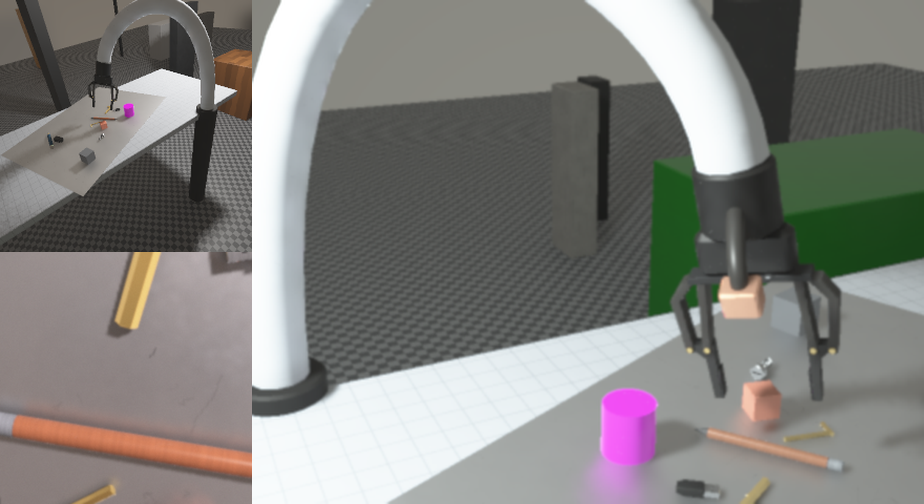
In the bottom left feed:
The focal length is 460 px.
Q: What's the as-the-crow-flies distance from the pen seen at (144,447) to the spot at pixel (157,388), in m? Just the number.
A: 0.024
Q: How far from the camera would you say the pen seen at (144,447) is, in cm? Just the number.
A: 17.7
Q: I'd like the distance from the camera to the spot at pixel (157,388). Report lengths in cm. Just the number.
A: 17.8
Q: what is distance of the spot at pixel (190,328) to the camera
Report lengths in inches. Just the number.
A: 6.7
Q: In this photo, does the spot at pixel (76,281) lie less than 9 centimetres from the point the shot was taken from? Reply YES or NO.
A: NO
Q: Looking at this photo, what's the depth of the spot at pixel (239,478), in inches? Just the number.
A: 7.3
